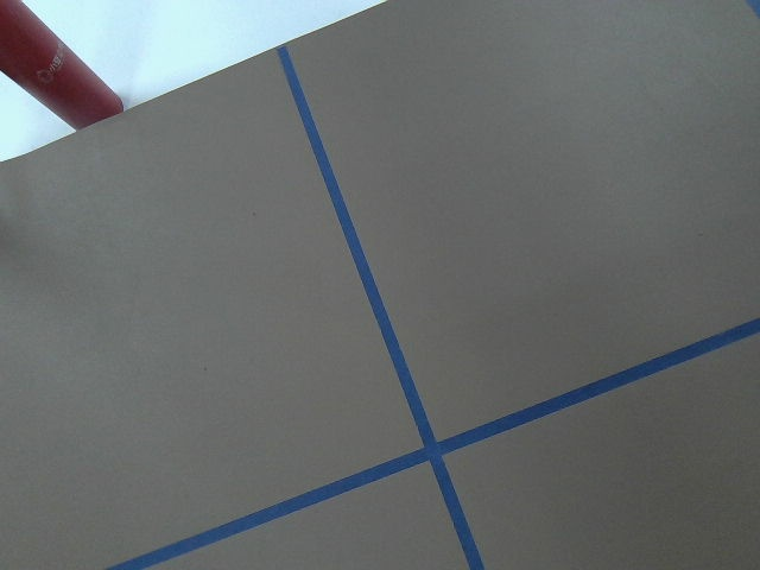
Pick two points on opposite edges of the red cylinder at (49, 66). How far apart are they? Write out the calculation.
True span: about 6.1 cm
Endpoints: (26, 91), (68, 48)
Apparent span = sqrt((68 - 26)^2 + (91 - 48)^2) = 60 px
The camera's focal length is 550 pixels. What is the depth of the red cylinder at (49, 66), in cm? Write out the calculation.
Distance from the camera = focal length * true span / apparent span = 550 * 6.1 / 60 = 55.9 cm
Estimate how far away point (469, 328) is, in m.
0.442
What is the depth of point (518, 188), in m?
0.464
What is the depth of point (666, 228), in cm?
43.9
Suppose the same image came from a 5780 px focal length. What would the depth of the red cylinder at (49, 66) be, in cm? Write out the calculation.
Distance from the camera = focal length * true span / apparent span = 5780 * 6.1 / 60 = 587.6 cm
